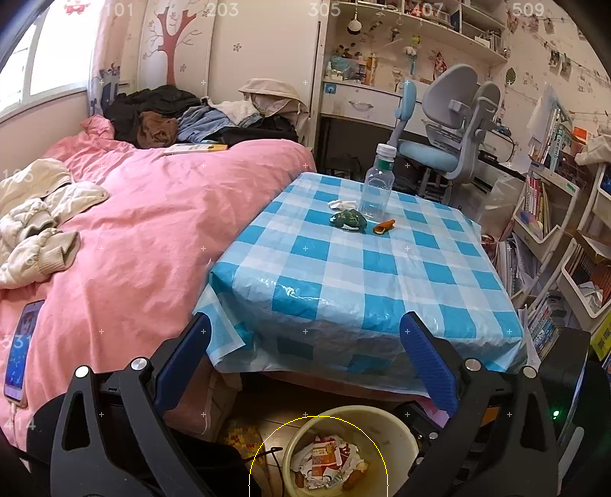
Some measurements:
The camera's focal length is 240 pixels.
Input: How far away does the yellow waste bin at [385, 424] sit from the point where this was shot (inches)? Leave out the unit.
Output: 12.1
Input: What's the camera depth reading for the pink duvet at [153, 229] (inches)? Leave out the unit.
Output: 12.2
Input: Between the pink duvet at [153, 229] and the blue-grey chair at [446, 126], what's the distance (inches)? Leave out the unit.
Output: 40.2
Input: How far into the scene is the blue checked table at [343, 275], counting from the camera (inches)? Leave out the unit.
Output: 12.7
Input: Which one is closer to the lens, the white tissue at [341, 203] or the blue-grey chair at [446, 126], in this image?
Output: white tissue
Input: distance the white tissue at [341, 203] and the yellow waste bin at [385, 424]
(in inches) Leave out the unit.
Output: 17.6
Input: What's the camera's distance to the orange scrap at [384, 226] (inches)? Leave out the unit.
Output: 17.4
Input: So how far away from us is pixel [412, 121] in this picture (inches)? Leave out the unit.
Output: 41.0
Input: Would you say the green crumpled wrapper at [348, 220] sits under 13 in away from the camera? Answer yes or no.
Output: No.
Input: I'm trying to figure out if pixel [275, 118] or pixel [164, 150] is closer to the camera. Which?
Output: pixel [164, 150]
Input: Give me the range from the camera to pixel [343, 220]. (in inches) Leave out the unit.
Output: 16.8
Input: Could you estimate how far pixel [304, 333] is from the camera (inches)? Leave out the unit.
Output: 11.5
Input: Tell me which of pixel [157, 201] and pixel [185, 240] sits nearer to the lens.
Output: pixel [185, 240]
